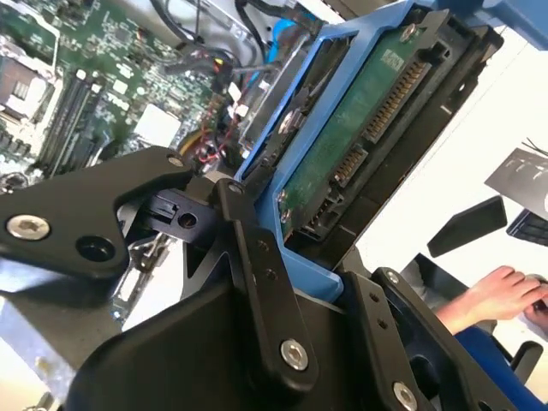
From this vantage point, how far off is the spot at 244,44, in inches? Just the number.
16.3

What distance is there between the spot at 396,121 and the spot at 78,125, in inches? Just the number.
17.4

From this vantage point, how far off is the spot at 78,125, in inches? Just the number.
17.0

